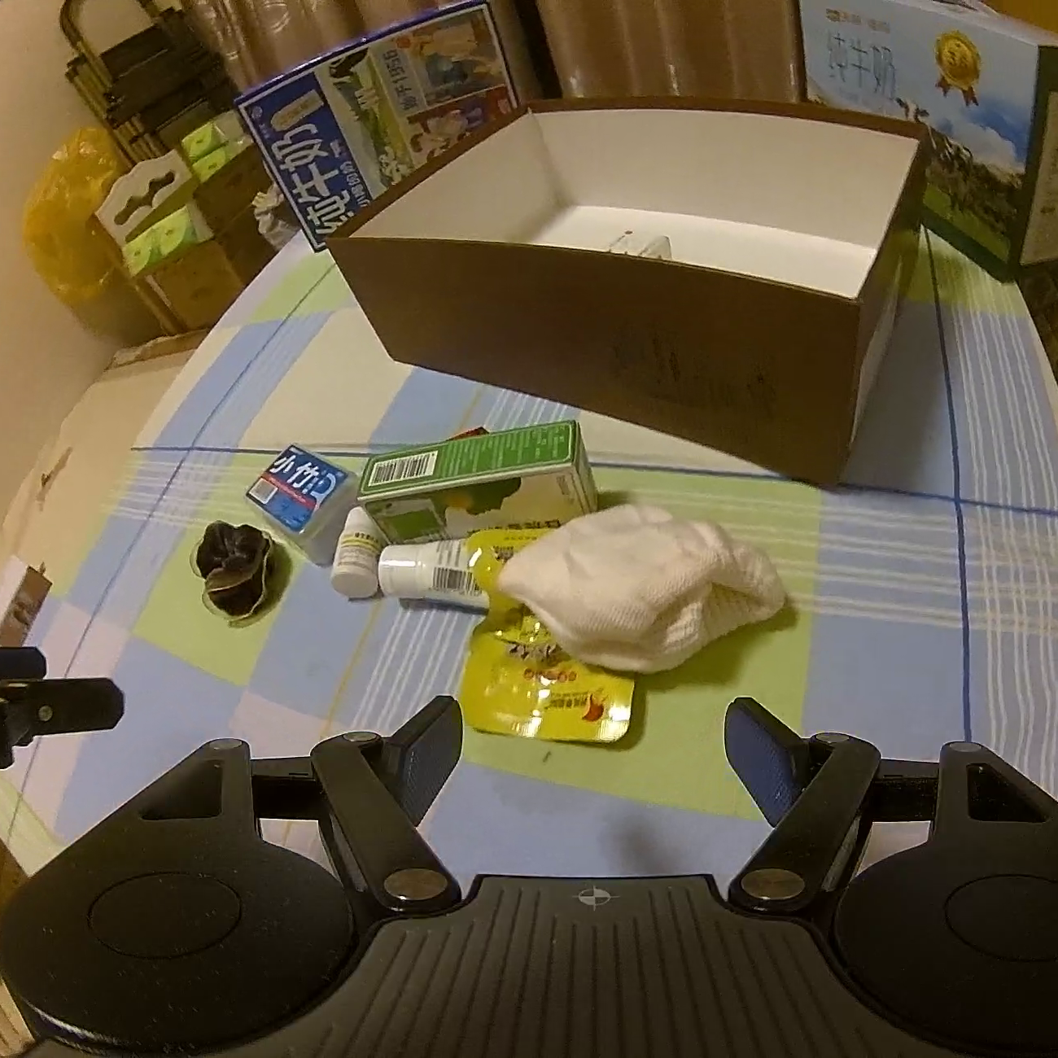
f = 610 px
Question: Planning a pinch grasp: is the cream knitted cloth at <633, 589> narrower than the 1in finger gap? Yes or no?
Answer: No

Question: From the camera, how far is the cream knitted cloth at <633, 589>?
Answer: I'd say 22.5cm.

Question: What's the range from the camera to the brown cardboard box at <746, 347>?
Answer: Roughly 24.7cm from the viewpoint.

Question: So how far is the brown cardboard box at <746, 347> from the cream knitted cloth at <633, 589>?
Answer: My estimate is 11.8cm.

